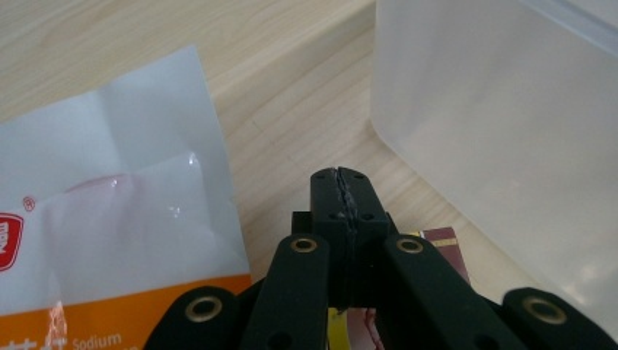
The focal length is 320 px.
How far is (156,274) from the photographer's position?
8.7 centimetres

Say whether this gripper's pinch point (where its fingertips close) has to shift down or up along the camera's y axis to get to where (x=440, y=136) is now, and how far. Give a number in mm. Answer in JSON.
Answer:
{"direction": "up", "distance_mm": 20}

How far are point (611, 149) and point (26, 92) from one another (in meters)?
0.236

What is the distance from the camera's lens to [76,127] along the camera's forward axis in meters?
0.096

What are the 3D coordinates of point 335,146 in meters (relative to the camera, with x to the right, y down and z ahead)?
(0.012, -0.013, 0.145)

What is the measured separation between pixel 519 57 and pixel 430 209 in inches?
3.14

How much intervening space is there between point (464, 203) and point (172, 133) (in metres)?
0.105

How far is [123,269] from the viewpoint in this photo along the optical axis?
0.293 ft

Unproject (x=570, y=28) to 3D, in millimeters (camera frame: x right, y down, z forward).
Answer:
(43, -24, 52)

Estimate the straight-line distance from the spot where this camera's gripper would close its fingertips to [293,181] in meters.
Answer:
0.031

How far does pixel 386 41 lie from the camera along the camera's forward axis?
0.092m

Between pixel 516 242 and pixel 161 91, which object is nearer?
pixel 161 91

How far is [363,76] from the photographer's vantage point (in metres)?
0.161

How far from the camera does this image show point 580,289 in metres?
0.098

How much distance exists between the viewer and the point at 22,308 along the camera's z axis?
0.321 ft

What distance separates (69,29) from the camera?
185 mm

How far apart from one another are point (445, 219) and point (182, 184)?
10.1 cm

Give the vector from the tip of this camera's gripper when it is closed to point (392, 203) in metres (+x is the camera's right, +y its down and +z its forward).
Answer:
(0.026, 0.004, 0.019)

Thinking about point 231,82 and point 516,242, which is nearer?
point 516,242

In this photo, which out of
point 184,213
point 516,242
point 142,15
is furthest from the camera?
point 142,15

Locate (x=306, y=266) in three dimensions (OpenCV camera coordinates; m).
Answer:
(0.000, 0.018, 0.064)

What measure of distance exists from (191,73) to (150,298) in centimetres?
6.2

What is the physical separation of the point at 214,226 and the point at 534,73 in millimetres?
80

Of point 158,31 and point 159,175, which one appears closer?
point 159,175

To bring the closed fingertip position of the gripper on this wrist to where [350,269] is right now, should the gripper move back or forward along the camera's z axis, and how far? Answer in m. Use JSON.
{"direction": "back", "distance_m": 0.034}

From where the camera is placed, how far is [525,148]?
0.252ft

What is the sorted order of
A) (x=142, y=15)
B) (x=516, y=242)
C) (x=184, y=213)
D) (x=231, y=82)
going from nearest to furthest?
(x=184, y=213), (x=516, y=242), (x=231, y=82), (x=142, y=15)
